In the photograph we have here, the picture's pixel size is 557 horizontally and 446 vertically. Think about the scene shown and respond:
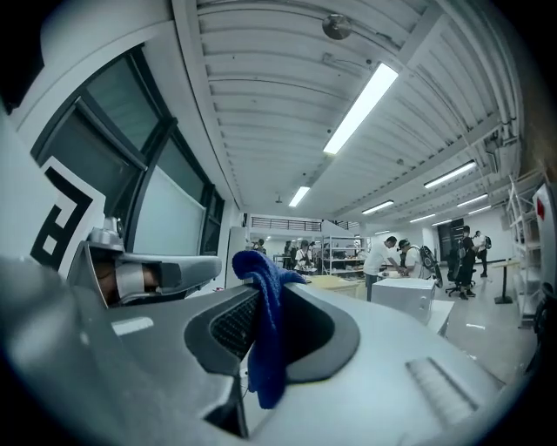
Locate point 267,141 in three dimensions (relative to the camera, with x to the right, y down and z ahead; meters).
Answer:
(-0.145, -1.174, 1.806)

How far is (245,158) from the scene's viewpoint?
2.212 meters

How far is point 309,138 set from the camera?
1687 millimetres

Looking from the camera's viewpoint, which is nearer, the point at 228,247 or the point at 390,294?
the point at 390,294

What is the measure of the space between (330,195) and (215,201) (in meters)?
3.158

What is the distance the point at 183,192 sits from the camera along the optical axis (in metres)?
1.676

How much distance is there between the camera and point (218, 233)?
324.1 cm

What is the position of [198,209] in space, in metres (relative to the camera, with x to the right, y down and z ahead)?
(-1.457, -0.182, 2.222)

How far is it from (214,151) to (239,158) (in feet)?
1.757

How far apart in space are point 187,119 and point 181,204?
1.159 meters

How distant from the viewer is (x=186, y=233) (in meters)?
1.904

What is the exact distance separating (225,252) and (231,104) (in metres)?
3.023

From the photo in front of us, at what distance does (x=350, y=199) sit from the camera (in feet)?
11.909

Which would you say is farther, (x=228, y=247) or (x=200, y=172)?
(x=228, y=247)

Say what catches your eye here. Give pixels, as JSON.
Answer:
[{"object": "cloth", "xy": [266, 340]}]

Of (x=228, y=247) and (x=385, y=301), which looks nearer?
(x=385, y=301)

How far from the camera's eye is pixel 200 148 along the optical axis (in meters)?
1.597

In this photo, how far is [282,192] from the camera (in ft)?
11.629
